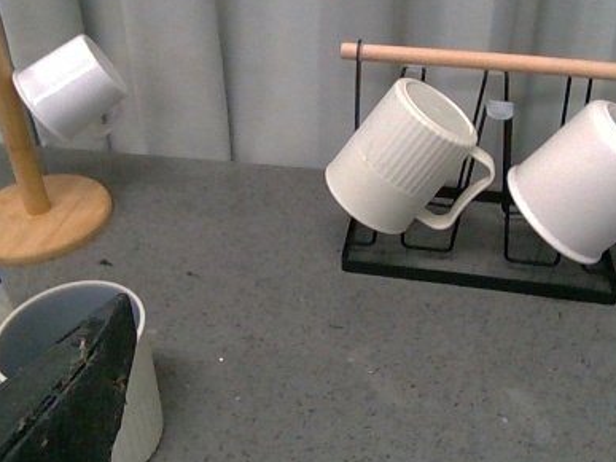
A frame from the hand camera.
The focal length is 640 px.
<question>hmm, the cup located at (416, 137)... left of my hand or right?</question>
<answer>right</answer>
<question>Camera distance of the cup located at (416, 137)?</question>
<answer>44.8 centimetres</answer>
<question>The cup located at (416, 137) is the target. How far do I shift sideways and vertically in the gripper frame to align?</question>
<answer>right 5.1 centimetres / down 13.6 centimetres</answer>
